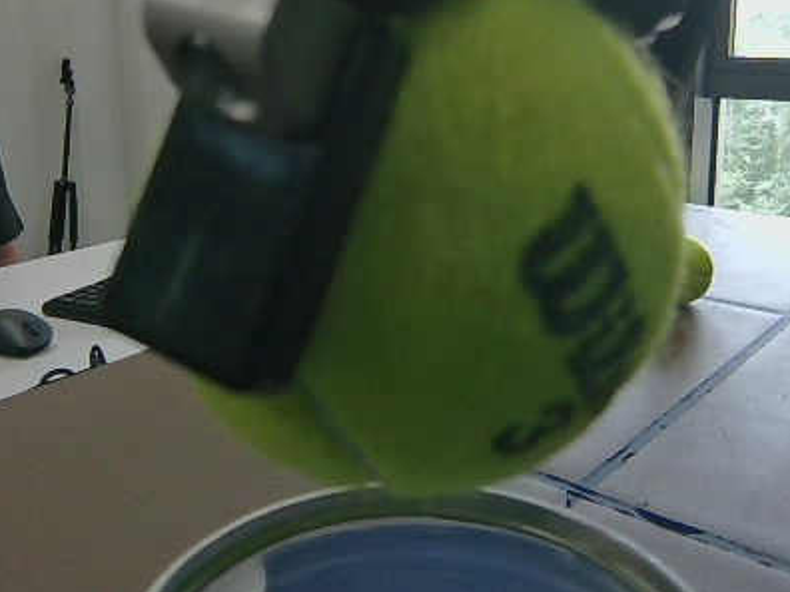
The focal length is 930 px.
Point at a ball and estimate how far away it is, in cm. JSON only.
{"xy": [501, 292], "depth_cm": 13.4}
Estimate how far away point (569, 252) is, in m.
0.136
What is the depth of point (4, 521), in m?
0.538
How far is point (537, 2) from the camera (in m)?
0.155
